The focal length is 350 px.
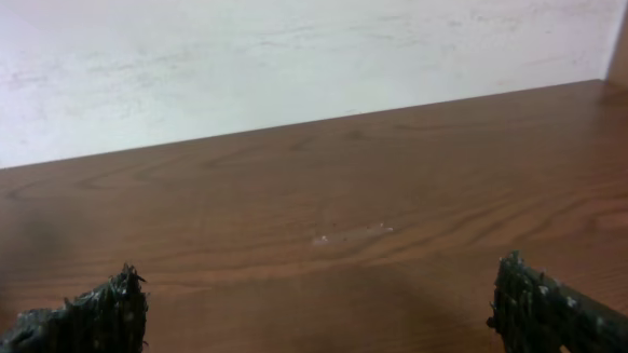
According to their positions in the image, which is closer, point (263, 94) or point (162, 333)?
point (162, 333)

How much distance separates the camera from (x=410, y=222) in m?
0.367

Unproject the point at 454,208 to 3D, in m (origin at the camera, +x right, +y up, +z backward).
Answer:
(0.152, -0.035, -0.379)

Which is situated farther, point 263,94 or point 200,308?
point 263,94

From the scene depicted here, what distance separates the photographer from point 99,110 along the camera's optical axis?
57.9 centimetres

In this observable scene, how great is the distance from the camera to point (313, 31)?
1.792 ft

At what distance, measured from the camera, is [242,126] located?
2.025 ft

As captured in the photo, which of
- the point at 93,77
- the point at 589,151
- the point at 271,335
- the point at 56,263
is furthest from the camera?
the point at 93,77

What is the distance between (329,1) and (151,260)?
0.434m

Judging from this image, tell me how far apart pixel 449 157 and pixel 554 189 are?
0.125 metres

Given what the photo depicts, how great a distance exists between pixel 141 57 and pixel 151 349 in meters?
0.441

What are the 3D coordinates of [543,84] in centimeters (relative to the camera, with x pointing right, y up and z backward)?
(41.4, 16.6, -62.7)

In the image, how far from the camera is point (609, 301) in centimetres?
26.7

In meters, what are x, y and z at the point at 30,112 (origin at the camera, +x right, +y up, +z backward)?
(-0.469, 0.105, -0.570)

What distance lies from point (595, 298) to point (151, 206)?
1.543 ft

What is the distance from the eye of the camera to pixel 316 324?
280 mm

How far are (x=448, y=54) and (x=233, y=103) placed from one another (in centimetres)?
37.1

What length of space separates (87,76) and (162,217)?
0.296 m

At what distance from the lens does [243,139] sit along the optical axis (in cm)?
59.5

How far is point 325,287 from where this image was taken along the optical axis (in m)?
0.311

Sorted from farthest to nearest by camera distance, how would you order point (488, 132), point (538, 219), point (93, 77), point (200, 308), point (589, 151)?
point (93, 77)
point (488, 132)
point (589, 151)
point (538, 219)
point (200, 308)

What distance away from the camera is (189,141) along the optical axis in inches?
24.16

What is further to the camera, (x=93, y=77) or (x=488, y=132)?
(x=93, y=77)
